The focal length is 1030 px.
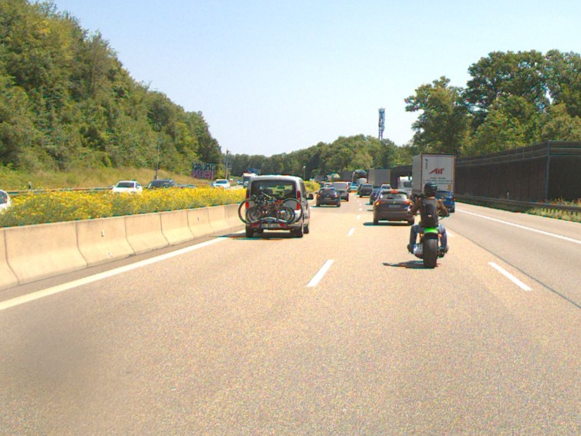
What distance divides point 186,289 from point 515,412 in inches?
376

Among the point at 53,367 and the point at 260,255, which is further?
the point at 260,255

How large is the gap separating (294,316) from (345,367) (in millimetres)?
3667

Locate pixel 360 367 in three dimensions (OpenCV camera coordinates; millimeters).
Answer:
(616, 1240, 8975)

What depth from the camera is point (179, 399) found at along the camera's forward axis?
306 inches

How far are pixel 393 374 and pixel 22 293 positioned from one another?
819 cm

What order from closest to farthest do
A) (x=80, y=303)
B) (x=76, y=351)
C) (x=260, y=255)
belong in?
1. (x=76, y=351)
2. (x=80, y=303)
3. (x=260, y=255)

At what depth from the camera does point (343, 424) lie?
22.2 ft

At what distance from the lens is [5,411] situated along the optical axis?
742 centimetres

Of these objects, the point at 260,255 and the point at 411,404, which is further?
the point at 260,255

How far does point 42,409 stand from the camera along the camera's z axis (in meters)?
7.52

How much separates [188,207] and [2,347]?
20076 millimetres

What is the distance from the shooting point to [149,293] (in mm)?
15476

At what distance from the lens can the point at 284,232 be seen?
101 feet

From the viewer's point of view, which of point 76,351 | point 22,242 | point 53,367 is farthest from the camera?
point 22,242

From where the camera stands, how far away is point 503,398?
7605 millimetres

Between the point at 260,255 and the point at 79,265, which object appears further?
the point at 260,255

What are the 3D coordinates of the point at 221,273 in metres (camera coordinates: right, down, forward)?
(-1.23, 0.95, 18.95)

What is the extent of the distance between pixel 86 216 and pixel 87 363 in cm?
1154

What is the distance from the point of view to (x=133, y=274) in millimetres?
18569

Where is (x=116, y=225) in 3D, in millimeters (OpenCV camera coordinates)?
(-3589, 155, 22117)

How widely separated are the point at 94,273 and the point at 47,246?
150 centimetres

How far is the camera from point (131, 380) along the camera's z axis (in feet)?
27.9
